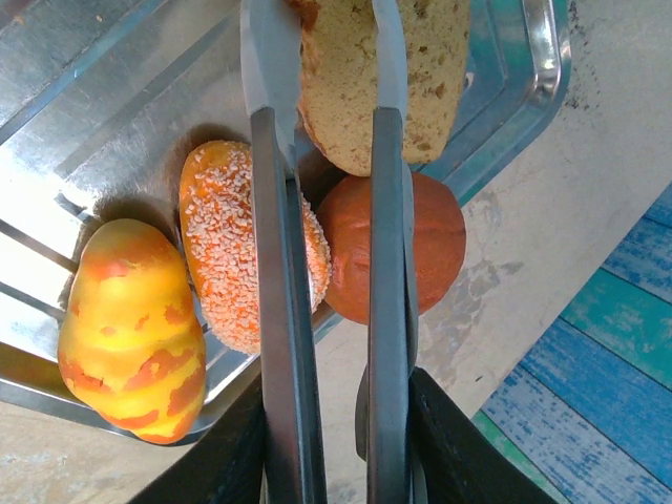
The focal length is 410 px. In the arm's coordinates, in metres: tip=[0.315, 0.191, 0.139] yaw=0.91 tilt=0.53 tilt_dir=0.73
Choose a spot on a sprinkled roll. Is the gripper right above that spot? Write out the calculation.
Sprinkled roll: at (221, 242)
Spot straight below the gripper: (230, 230)
Gap right in the picture ~ -0.005 m
Gap up in the picture ~ -0.004 m
Picture right, in the arm's axes = (cos(yaw), sin(yaw)) = (cos(0.91), sin(0.91)) = (0.614, 0.790)
Picture up, in the arm's axes = (-sin(yaw), cos(yaw)) = (-0.790, 0.614)
Move = gap right * picture right + gap up * picture up = -0.005 * (0.614, 0.790) + (-0.004) * (-0.790, 0.614) = (0.000, -0.006) m
Goal = tip + move = (0.315, 0.191) + (0.000, -0.006) = (0.315, 0.185) m
Length of the move = sqrt(0.000**2 + (-0.006)**2) = 0.006 m
Lined up (within 0.02 m)? 0.006 < 0.02, so yes
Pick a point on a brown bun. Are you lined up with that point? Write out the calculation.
Brown bun: at (436, 246)
Spot straight below the gripper: (230, 230)
Gap right in the picture ~ 0.101 m
Gap up in the picture ~ -0.035 m
Picture right, in the arm's axes = (cos(yaw), sin(yaw)) = (cos(0.91), sin(0.91)) = (0.614, 0.790)
Picture up, in the arm's axes = (-sin(yaw), cos(yaw)) = (-0.790, 0.614)
Move = gap right * picture right + gap up * picture up = 0.101 * (0.614, 0.790) + (-0.035) * (-0.790, 0.614) = (0.090, 0.058) m
Goal = tip + move = (0.315, 0.191) + (0.090, 0.058) = (0.405, 0.249) m
Length of the move = sqrt(0.090**2 + 0.058**2) = 0.107 m
Lined up (within 0.02 m)? 0.107 >= 0.02, so no
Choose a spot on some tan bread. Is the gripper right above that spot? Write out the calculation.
Tan bread: at (432, 64)
Spot straight below the gripper: (230, 230)
Gap right in the picture ~ 0.110 m
Gap up in the picture ~ 0.048 m
Picture right, in the arm's axes = (cos(yaw), sin(yaw)) = (cos(0.91), sin(0.91)) = (0.614, 0.790)
Picture up, in the arm's axes = (-sin(yaw), cos(yaw)) = (-0.790, 0.614)
Move = gap right * picture right + gap up * picture up = 0.110 * (0.614, 0.790) + 0.048 * (-0.790, 0.614) = (0.030, 0.116) m
Goal = tip + move = (0.315, 0.191) + (0.030, 0.116) = (0.345, 0.307) m
Length of the move = sqrt(0.030**2 + 0.116**2) = 0.120 m
Lined up (within 0.02 m)? 0.120 >= 0.02, so no
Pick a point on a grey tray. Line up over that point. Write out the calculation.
Grey tray: at (117, 93)
Spot straight below the gripper: (230, 230)
Gap right in the picture ~ -0.024 m
Gap up in the picture ~ 0.046 m
Picture right, in the arm's axes = (cos(yaw), sin(yaw)) = (cos(0.91), sin(0.91)) = (0.614, 0.790)
Picture up, in the arm's axes = (-sin(yaw), cos(yaw)) = (-0.790, 0.614)
Move = gap right * picture right + gap up * picture up = -0.024 * (0.614, 0.790) + 0.046 * (-0.790, 0.614) = (-0.051, 0.009) m
Goal = tip + move = (0.315, 0.191) + (-0.051, 0.009) = (0.264, 0.200) m
Length of the move = sqrt((-0.051)**2 + 0.009**2) = 0.052 m
Lined up before moving (within 0.02 m)? 0.052 >= 0.02, so no
